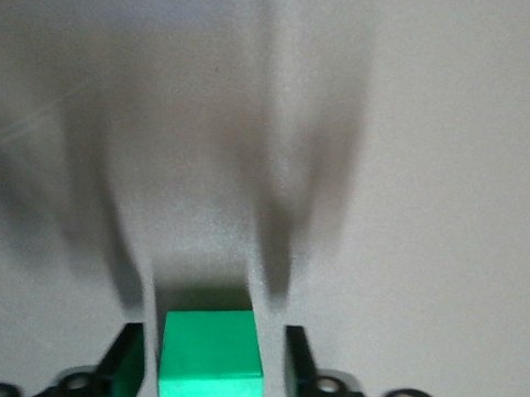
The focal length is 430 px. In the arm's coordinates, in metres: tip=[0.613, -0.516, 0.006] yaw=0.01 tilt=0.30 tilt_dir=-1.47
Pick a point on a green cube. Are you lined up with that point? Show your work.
Green cube: at (211, 377)
Spot straight below the gripper: (213, 364)
Error right in the picture ≈ 0.001 m
Error up in the picture ≈ 0.023 m (as if seen from straight overhead; perspective puts the point's pixel below the landing spot)
Picture right, in the arm's axes = (cos(yaw), sin(yaw)) = (cos(0.01), sin(0.01)) = (1.000, 0.010)
Picture up, in the arm's axes = (-sin(yaw), cos(yaw)) = (-0.010, 1.000)
Move = error right × picture right + error up × picture up = 0.001 × (1.000, 0.010) + 0.023 × (-0.010, 1.000) = (0.001, 0.023) m
New position = tip + move = (0.613, -0.516) + (0.001, 0.023) = (0.614, -0.493) m
Length of the move = √(0.001² + 0.023²) = 0.023 m
Lined up (within 0.02 m)? 0.023 ≥ 0.02, so no
